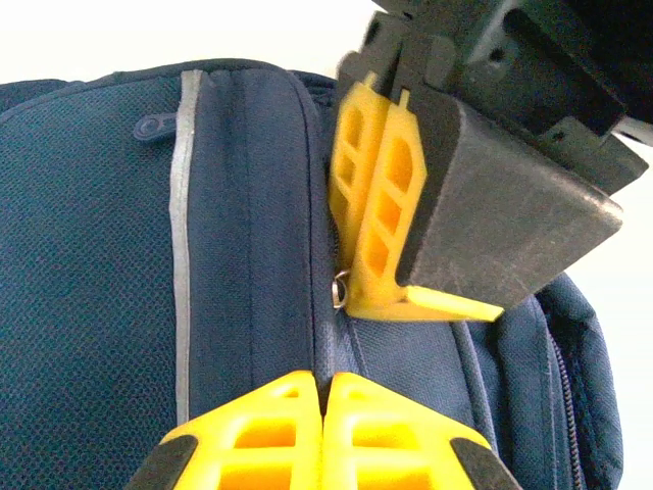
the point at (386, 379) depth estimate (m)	0.12
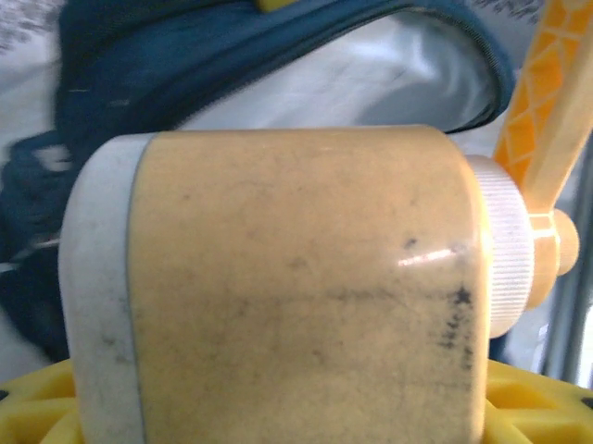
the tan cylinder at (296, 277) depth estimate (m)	0.05
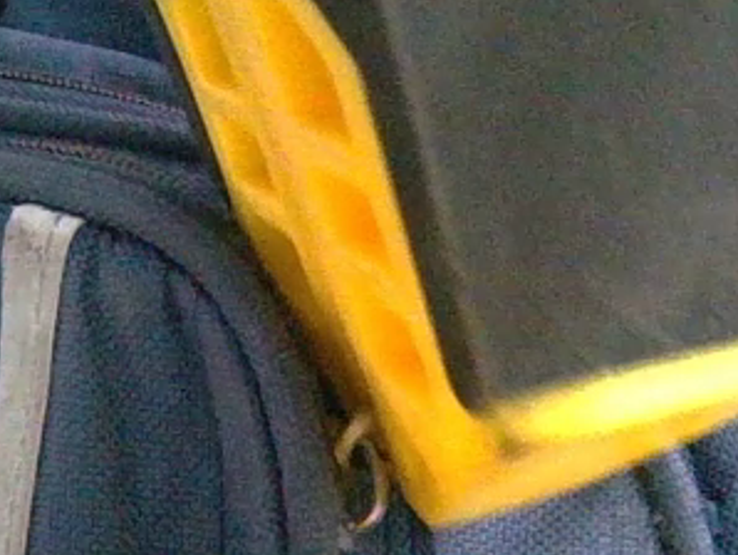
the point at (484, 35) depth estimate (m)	0.05
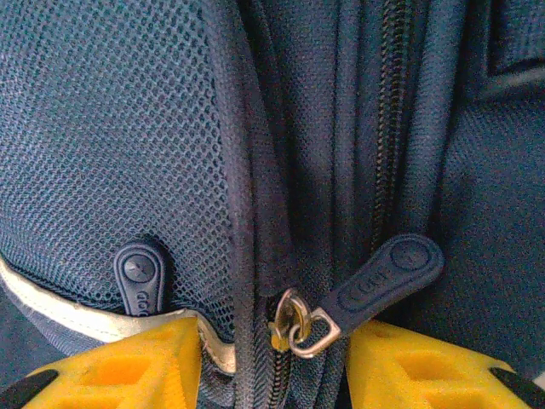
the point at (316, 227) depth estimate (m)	0.09
